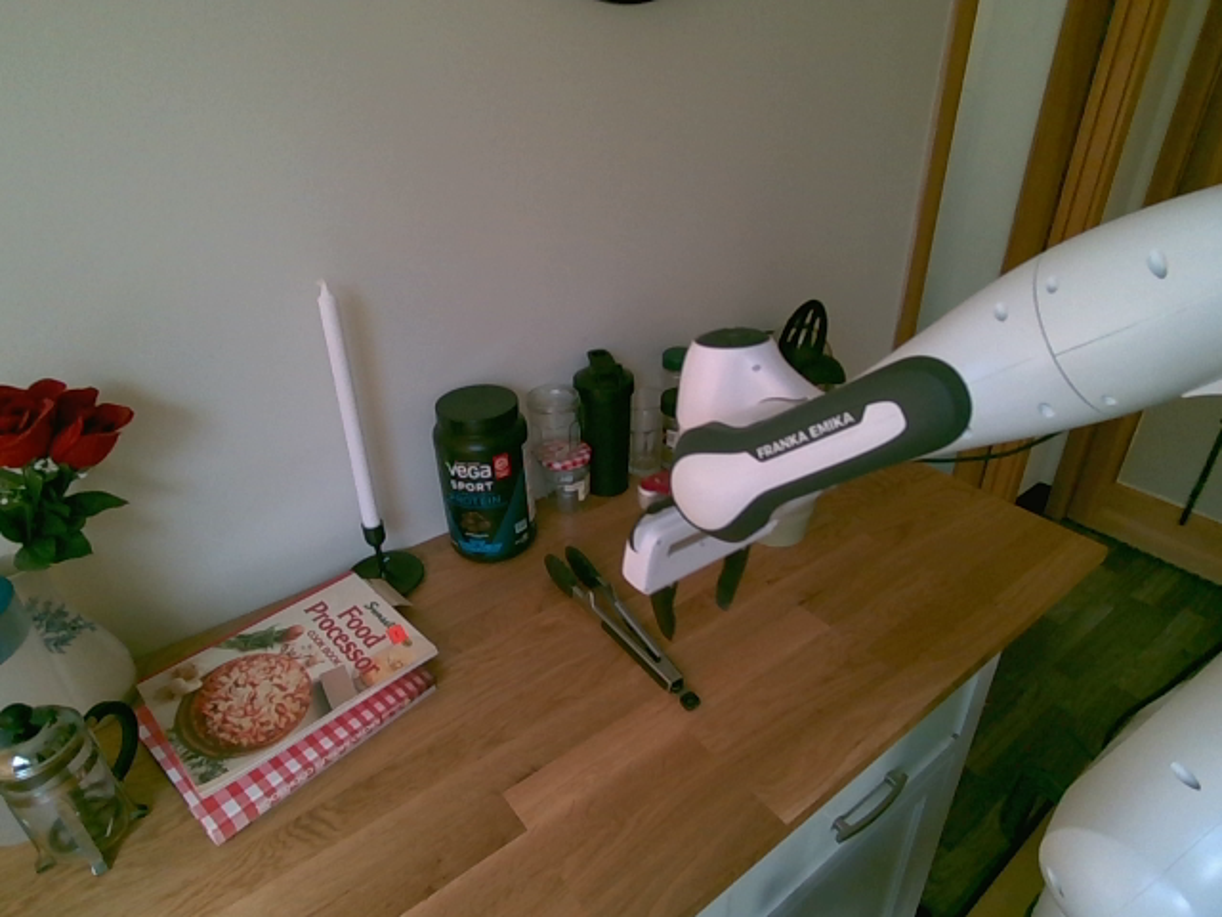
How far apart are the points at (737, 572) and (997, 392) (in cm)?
44.3
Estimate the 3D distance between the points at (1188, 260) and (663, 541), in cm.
46.5
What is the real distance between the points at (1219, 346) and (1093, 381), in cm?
5.8
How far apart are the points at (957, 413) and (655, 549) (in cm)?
34.1
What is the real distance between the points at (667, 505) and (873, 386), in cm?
28.9
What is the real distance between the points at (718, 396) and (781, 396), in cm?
5.6
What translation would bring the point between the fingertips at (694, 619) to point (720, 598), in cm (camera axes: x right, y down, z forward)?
3.3, -2.1, 1.6
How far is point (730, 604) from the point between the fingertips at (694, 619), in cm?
4.7
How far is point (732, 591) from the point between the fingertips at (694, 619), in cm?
5.5
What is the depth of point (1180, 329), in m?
0.39
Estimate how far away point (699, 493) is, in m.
0.60
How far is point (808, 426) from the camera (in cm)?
52.5
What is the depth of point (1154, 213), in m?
0.40
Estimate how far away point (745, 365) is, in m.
0.66
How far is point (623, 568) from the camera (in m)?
0.77
